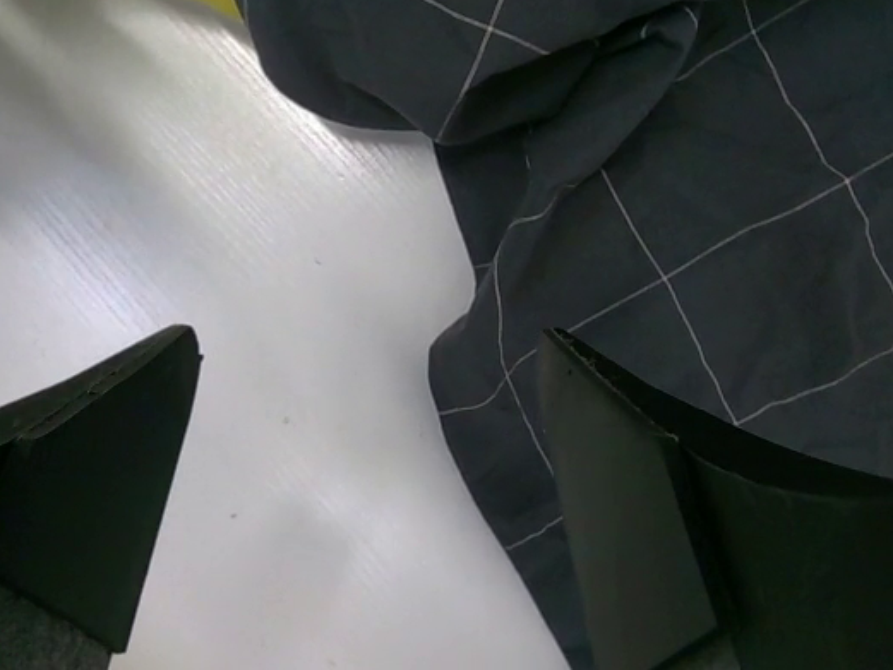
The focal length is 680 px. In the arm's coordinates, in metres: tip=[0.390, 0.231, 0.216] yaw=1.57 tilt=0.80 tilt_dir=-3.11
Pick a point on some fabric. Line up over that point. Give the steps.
Fabric: pixel (652, 52)
Where the gripper would land: (398, 263)
Gap right in the picture ≈ 0.118 m
Gap up in the picture ≈ 0.100 m
Picture right, in the arm's axes = (cos(yaw), sin(yaw)) = (cos(1.57), sin(1.57)) = (0.001, 1.000)
Picture up, in the arm's axes = (-sin(yaw), cos(yaw)) = (-1.000, 0.001)
Move = gap right · picture right + gap up · picture up = 0.118 · (0.001, 1.000) + 0.100 · (-1.000, 0.001) = (-0.100, 0.118) m
Goal = tip + move = (0.390, 0.231) + (-0.100, 0.118) = (0.290, 0.349) m
Distance to move = √((-0.100)² + 0.118²) = 0.155 m
Lined up to begin with (within 0.02 m)? 0.155 ≥ 0.02, so no
